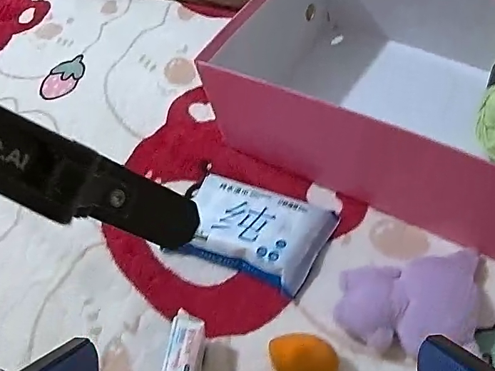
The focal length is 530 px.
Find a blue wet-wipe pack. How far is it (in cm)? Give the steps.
Pixel: (267, 235)
Endpoints: (240, 270), (272, 192)
Size in pixels = √((272 - 240)² + (270 - 192)²) = 84 px
Real size ≈ 7.1 cm
Depth = focal length · real size / size in pixels = 530 · 7.1 / 84 = 44.8 cm
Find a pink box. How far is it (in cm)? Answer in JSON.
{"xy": [351, 75], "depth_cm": 51.8}
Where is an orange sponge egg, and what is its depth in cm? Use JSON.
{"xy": [303, 361], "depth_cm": 33.8}
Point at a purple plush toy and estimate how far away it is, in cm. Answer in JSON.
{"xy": [426, 297], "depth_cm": 34.5}
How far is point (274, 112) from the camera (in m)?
0.40
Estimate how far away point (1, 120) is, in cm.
12.2
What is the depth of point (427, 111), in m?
0.47
